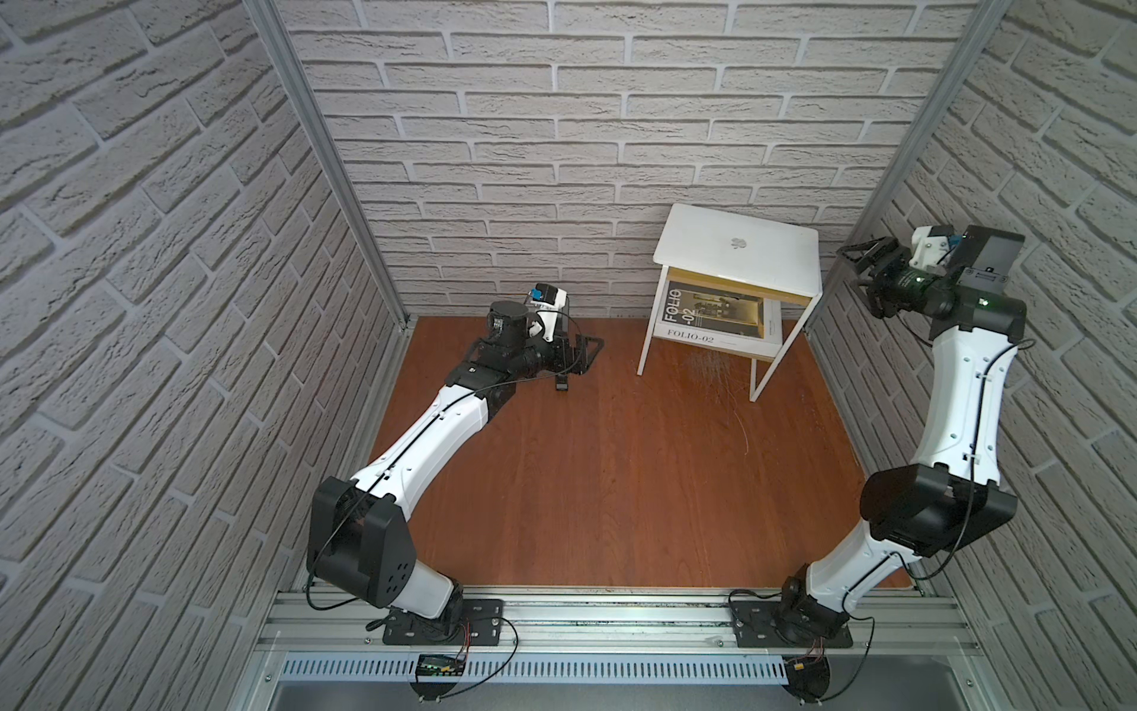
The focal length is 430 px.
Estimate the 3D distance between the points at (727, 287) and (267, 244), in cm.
81.5
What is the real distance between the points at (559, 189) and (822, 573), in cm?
88.0
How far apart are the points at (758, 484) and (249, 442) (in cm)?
96.2
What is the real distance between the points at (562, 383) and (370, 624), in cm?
61.2
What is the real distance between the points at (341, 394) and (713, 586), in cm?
88.3
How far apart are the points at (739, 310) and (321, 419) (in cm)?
93.9
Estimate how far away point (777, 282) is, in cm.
78.7
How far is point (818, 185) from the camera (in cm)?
96.0
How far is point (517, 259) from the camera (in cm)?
111.4
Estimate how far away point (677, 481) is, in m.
0.922
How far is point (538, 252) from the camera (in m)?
1.098
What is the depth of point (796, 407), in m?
1.062
